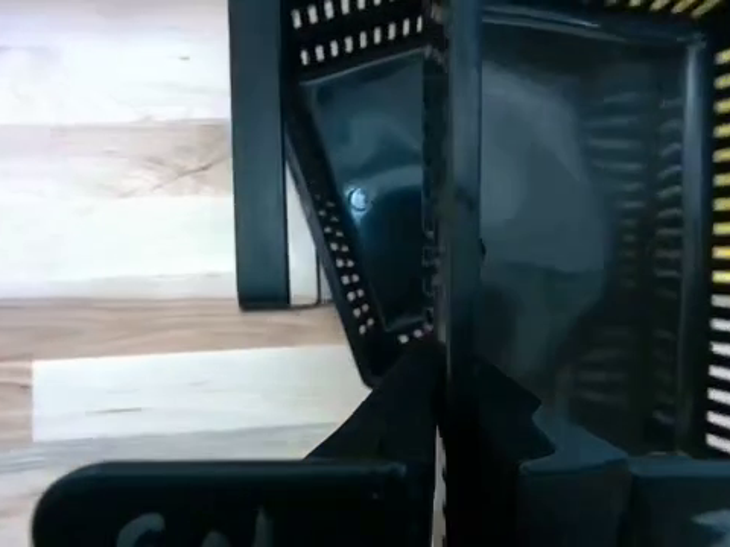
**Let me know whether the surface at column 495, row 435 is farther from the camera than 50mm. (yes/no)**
Yes.

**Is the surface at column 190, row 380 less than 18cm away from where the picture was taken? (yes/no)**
No.

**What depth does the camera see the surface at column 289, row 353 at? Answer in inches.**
11.0in.

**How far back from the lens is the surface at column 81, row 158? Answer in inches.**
11.1in.

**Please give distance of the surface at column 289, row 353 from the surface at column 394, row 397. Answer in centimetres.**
21.0cm.

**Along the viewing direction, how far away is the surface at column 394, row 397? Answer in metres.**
0.076m.

